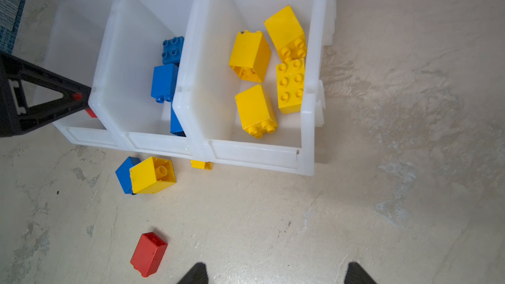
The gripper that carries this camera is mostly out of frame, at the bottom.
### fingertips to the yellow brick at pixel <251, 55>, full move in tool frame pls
left: 2.5 cm, up: 8.6 cm, forward: 18.4 cm

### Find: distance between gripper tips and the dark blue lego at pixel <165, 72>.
approx. 26.4 cm

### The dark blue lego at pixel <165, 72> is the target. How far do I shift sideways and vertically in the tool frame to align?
left: 13.7 cm, up: 6.8 cm

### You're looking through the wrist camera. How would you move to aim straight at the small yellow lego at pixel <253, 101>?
left: 2.2 cm, up: 4.6 cm

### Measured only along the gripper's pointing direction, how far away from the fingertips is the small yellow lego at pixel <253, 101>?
approx. 15.5 cm

